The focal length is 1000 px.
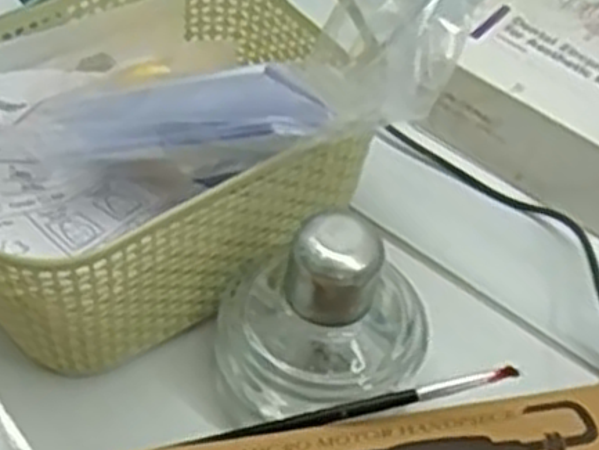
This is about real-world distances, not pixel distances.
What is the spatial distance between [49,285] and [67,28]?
12.4 centimetres

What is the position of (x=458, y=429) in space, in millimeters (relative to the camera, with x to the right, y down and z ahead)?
(53, 68, 330)

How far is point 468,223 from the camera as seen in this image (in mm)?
441

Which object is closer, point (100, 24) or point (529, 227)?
point (100, 24)

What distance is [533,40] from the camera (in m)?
0.446

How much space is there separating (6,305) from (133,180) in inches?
3.18

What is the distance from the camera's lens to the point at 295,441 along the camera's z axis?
324 mm

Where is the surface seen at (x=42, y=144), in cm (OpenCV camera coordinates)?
(-9.8, -3.1, 38.3)

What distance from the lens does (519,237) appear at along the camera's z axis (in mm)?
441

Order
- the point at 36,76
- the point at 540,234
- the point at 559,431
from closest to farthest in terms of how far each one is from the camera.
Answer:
1. the point at 559,431
2. the point at 36,76
3. the point at 540,234

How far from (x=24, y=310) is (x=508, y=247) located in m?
0.215

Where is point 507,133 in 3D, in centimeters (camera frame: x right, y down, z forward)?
(8.9, -3.9, 44.0)

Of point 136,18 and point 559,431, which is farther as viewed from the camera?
point 136,18

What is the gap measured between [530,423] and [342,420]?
0.063m

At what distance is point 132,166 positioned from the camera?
0.392m

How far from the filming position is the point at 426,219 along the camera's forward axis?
0.439 m

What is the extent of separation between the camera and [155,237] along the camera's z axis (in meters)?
0.324

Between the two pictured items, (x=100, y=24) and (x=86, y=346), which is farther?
(x=100, y=24)

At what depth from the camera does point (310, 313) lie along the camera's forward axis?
0.334 meters

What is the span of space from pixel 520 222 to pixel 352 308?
0.135 metres

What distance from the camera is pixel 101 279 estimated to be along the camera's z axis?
319 millimetres

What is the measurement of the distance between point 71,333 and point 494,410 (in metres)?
0.146

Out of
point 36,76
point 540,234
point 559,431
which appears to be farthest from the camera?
point 540,234
